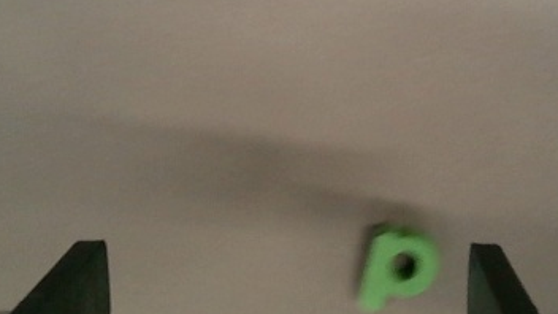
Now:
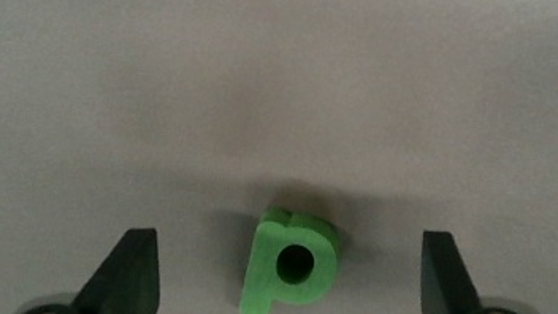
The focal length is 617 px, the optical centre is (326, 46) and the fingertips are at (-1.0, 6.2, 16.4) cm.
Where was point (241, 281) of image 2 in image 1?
[356, 282]
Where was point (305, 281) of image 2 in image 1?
[411, 278]
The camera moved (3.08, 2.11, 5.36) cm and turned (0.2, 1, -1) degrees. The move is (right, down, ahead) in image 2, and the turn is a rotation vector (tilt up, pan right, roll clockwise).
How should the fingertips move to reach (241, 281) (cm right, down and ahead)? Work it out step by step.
In image 1: (356, 282)
Lens distortion: small
Corrected for the turn = (356, 282) rotated by (-0.2, -1, 1) degrees = (341, 285)
Disparity in x = 341 - 241 = 100 px
Pixels from centre = 341 - 326 = 15 px
Depth = (focal length · move right - pixels from centre · move ahead) / disparity = (617 · 3.08 - 15 · 5.36) / 100 = (1900.36 - 80.4) / 100 = 1819.96 / 100 = 18.2 cm
Right of the camera = (x - centre x) · depth / focal length = (241 - 326) · 18.2 / 617 = -2.5 cm
Down from the camera = (y - centre y) · depth / focal length = (281 - 46) · 18.2 / 617 = 6.9 cm
Offset = (right, down, depth) - fingertips = (-2.5, 6.9, 18.2) - (-1.0, 6.2, 16.4) = (-1.5, 0.7, 1.8) cm
Between the fingers? no
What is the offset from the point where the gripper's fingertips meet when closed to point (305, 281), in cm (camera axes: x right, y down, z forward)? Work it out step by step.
In image 1: (411, 278)
Lens distortion: small
Corrected for the turn = (411, 278) rotated by (-0.2, -1, 1) degrees = (396, 281)
Disparity in x = 396 - 305 = 91 px
Pixels from centre = 396 - 326 = 70 px
Depth = (focal length · move right - pixels from centre · move ahead) / disparity = (617 · 3.08 - 70 · 5.36) / 91 = (1900.36 - 375.2) / 91 = 1525.16 / 91 = 16.8 cm
Right of the camera = (x - centre x) · depth / focal length = (305 - 326) · 16.8 / 617 = -0.6 cm
Down from the camera = (y - centre y) · depth / focal length = (281 - 46) · 16.8 / 617 = 6.4 cm
Offset = (right, down, depth) - fingertips = (-0.6, 6.4, 16.8) - (-1.0, 6.2, 16.4) = (0.4, 0.2, 0.4) cm
Between the fingers? yes
